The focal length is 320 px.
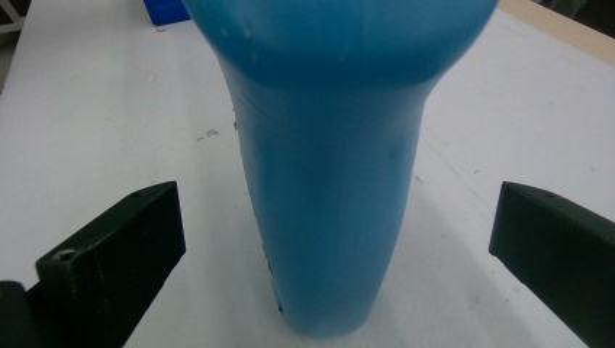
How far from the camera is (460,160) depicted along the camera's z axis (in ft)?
0.69

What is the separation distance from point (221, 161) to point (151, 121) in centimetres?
7.7

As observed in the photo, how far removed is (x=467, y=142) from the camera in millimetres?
222

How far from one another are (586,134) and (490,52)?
0.12 meters

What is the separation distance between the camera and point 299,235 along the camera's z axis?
3.15 inches

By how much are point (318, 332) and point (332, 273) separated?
0.198 feet

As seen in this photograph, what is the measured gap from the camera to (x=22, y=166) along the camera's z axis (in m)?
0.22

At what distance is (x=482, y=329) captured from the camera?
0.476 ft

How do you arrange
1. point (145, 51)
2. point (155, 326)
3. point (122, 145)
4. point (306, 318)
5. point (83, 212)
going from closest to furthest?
1. point (306, 318)
2. point (155, 326)
3. point (83, 212)
4. point (122, 145)
5. point (145, 51)

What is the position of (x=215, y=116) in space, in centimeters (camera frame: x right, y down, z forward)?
(-7.2, -4.5, 24.8)

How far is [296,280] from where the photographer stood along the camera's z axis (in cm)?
10.1

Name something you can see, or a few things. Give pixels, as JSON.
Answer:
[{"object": "bottle", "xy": [334, 180]}]

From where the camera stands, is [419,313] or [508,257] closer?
[508,257]

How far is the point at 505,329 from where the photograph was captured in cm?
14.5

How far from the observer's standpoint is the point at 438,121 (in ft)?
0.78

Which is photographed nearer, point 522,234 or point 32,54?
point 522,234

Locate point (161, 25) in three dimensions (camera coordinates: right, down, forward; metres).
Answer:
(-0.163, -0.166, 0.351)
